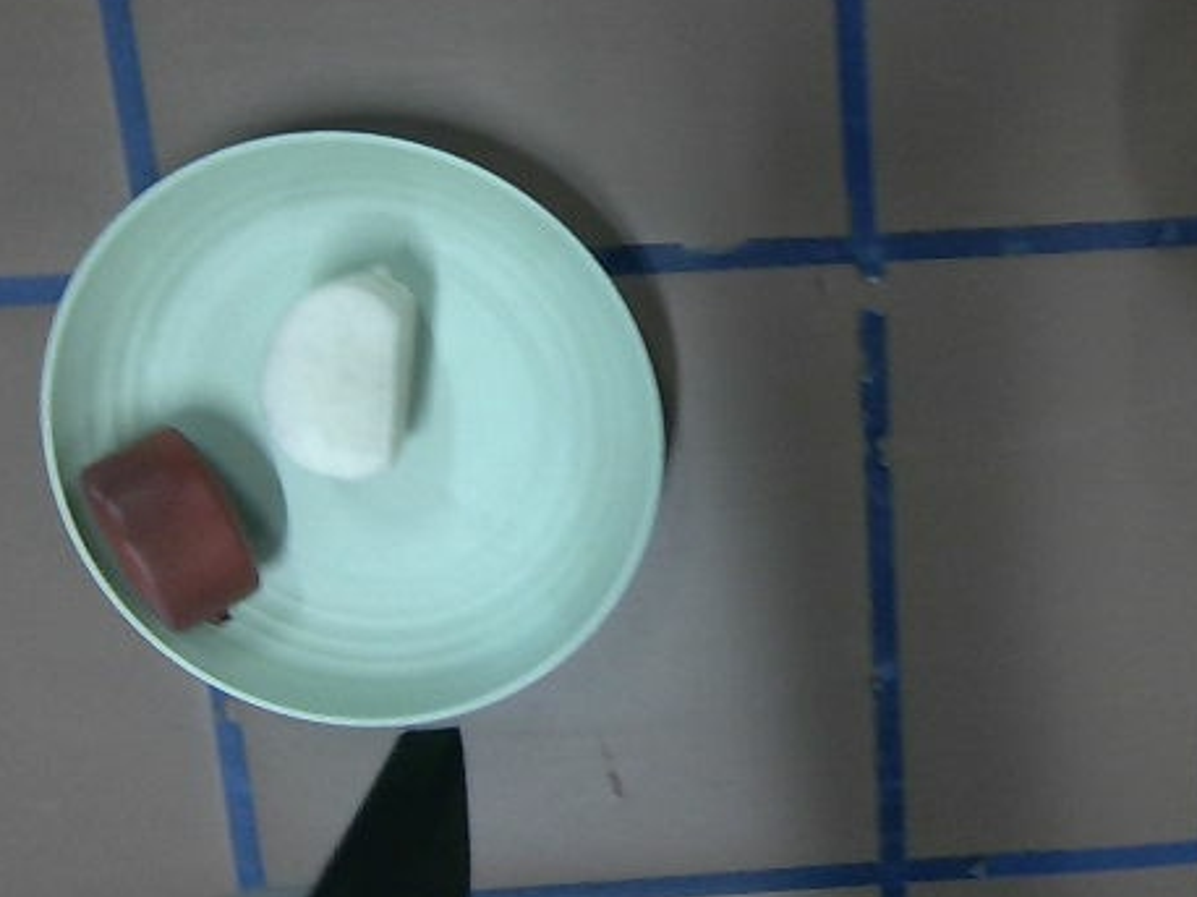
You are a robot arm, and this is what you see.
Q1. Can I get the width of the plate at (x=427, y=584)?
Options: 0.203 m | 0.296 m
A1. 0.203 m

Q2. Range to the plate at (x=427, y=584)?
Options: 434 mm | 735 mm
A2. 434 mm

